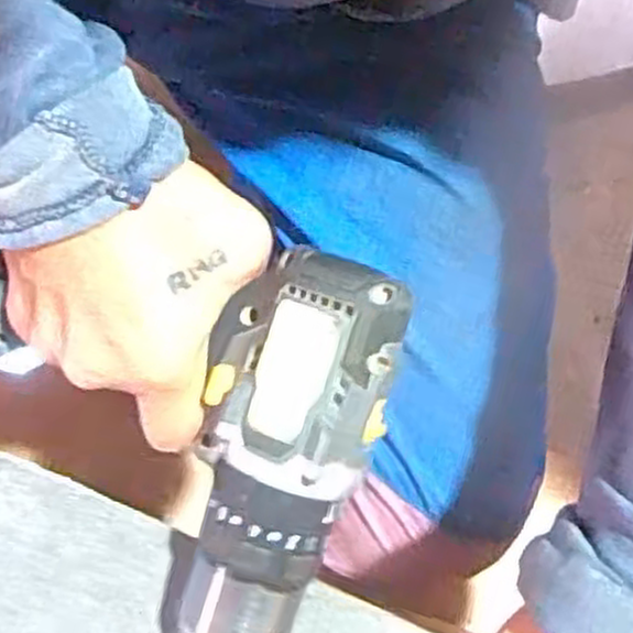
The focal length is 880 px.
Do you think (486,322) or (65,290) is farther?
(486,322)

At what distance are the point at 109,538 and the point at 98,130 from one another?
0.171 m

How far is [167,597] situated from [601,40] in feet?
1.887

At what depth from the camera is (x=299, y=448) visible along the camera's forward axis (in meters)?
0.311

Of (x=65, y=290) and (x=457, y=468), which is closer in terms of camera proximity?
(x=65, y=290)

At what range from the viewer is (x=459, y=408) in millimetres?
435

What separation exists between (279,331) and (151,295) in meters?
0.047

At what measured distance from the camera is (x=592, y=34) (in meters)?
0.721

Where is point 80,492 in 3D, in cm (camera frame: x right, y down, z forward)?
(-9.8, 7.3, 36.8)

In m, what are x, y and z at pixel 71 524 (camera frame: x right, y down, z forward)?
(-0.101, 0.085, 0.365)

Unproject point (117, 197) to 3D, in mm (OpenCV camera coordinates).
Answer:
(-68, -41, 296)

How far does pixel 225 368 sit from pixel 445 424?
0.487 ft

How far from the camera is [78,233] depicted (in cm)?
30.4

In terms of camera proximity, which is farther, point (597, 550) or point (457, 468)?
point (457, 468)

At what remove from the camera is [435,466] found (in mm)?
439

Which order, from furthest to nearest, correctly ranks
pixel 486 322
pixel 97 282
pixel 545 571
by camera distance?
pixel 486 322 > pixel 545 571 > pixel 97 282

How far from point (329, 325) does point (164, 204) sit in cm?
7.3

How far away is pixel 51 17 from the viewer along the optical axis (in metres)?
0.293

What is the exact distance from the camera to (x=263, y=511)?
0.315 m

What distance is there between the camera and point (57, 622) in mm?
356

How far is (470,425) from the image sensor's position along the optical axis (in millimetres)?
433

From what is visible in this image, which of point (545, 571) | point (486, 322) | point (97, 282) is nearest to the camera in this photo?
point (97, 282)
